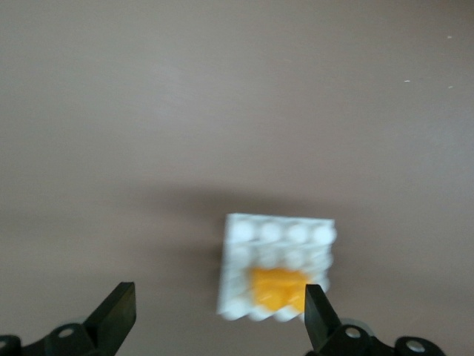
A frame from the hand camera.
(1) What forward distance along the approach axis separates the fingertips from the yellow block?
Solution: The yellow block lies ahead of the gripper tips, along the gripper axis, by 6.5 inches.
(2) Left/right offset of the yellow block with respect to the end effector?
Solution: Measured left/right from the fingertips, the yellow block sits 2.2 inches to the right.
